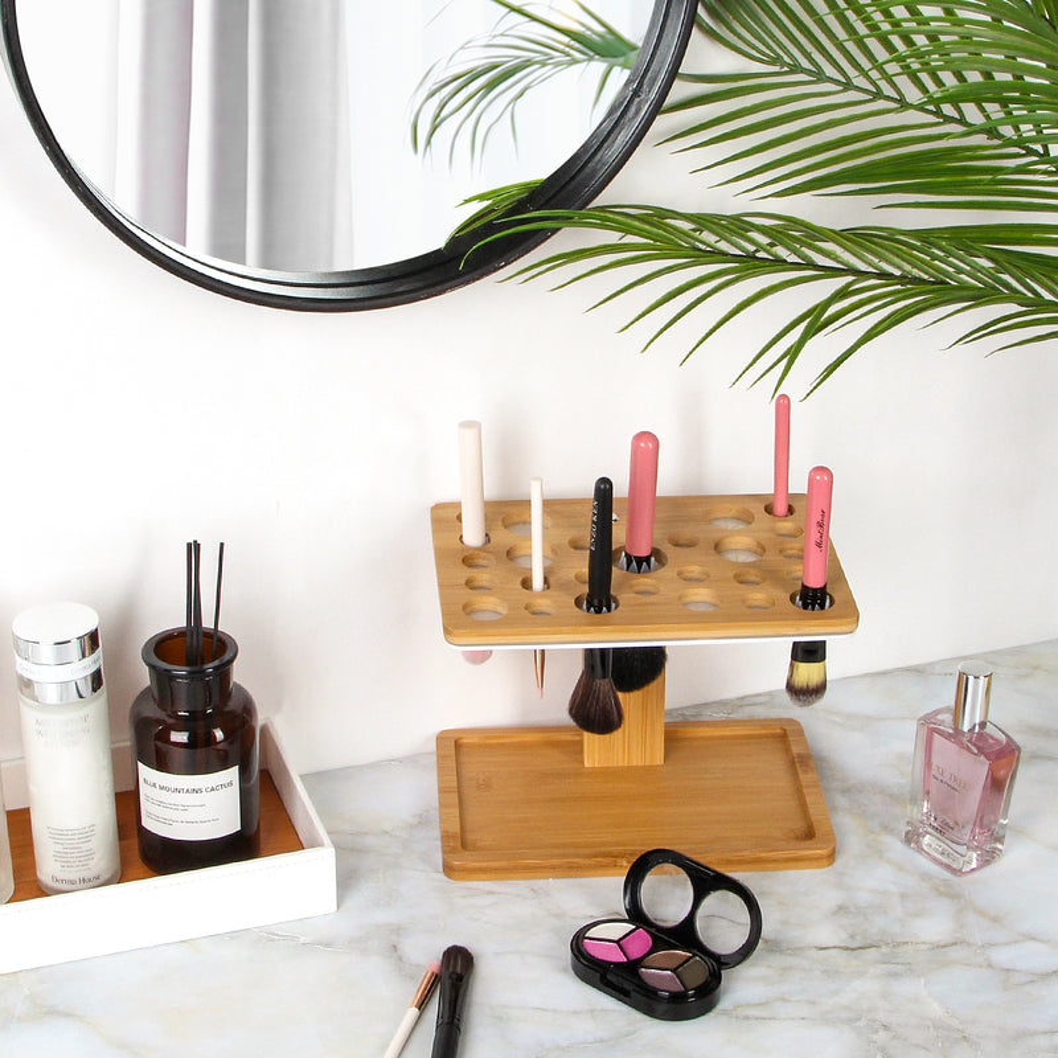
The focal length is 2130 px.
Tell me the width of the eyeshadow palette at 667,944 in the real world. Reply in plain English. Approximately 3 in.
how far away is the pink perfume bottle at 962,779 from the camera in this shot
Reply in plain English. 45 in from the camera.
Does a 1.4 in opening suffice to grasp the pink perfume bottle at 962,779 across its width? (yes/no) no
